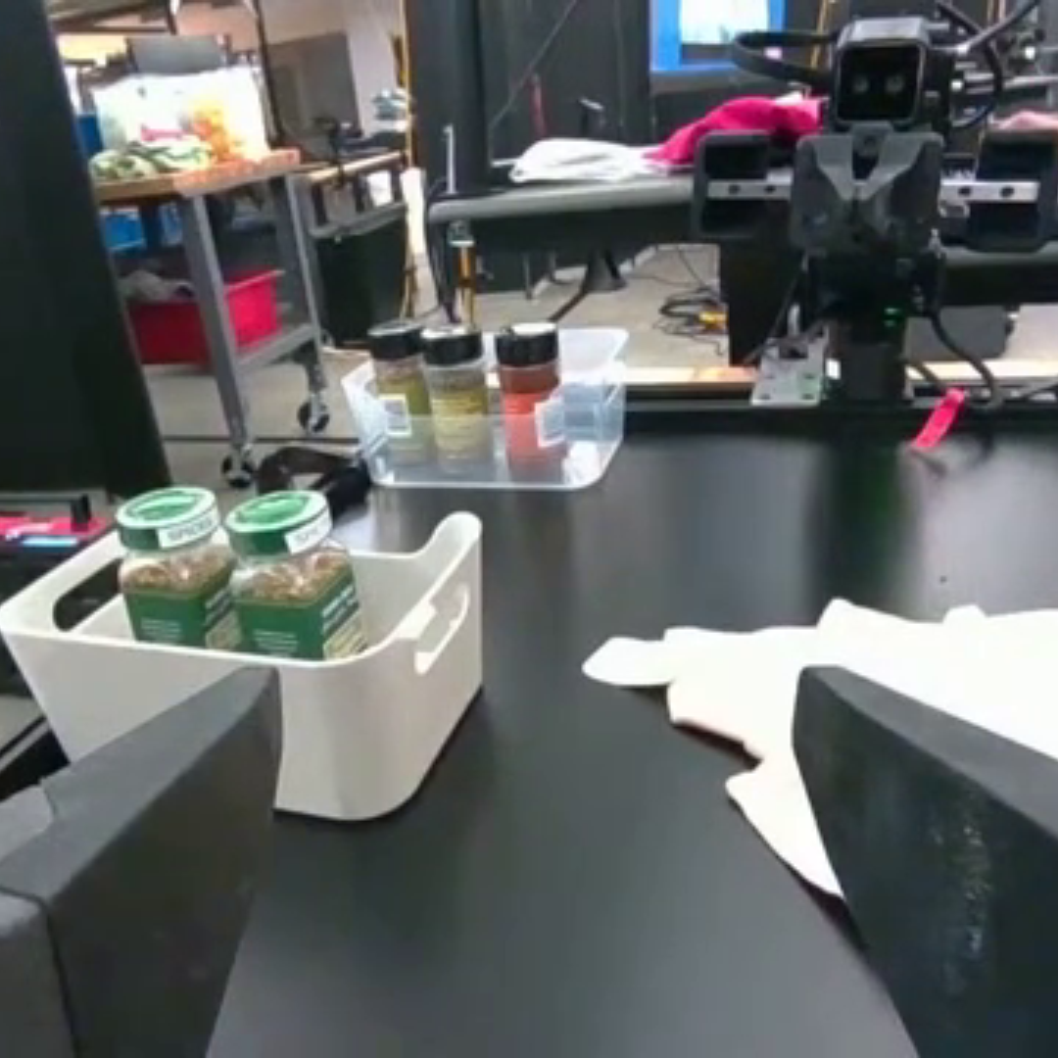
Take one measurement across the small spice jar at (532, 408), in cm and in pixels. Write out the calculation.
True size ~ 9.5 cm
Endpoints: (524, 324), (537, 461)
Size in pixels = sqrt((537 - 524)**2 + (461 - 324)**2) = 138 px
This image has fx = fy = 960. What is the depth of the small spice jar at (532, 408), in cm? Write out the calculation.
Distance from the camera = focal length * true size / size in pixels = 960 * 9.5 / 138 = 66.1 cm
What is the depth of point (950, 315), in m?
0.985
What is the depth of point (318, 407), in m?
3.683
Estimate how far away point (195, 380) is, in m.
3.790
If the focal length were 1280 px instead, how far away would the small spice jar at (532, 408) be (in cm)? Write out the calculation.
Distance from the camera = focal length * true size / size in pixels = 1280 * 9.5 / 138 = 88.1 cm
